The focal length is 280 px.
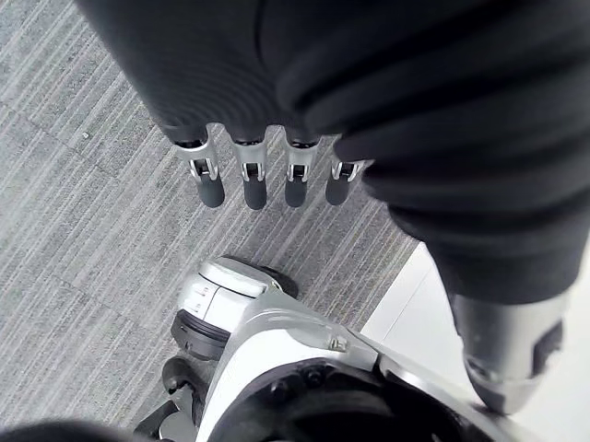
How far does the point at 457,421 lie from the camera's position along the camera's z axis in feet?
0.365

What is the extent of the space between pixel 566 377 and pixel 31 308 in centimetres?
82.0

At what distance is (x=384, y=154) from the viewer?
0.227 ft

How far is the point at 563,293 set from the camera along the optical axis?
0.277 feet

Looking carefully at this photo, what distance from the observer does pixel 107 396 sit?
54.2cm

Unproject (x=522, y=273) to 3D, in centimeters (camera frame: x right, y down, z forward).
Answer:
(5.8, 1.2, 7.4)

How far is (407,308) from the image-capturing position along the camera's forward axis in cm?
59.4

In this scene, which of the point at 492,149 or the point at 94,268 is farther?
the point at 94,268

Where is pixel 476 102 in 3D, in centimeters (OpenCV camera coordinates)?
(3.3, -2.4, 5.3)

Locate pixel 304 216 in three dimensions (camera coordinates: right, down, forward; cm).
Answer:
(0.2, -2.6, 58.3)

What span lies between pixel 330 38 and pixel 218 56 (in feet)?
0.085

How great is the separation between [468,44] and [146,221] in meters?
0.592

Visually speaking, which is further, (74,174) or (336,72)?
(74,174)

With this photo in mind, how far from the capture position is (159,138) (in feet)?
1.748

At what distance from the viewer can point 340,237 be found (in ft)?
1.959

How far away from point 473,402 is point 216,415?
124 mm

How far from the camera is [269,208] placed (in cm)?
57.1

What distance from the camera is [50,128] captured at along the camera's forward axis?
50.2 cm

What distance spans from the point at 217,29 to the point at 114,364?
67.1cm

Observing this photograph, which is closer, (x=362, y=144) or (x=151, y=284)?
(x=362, y=144)
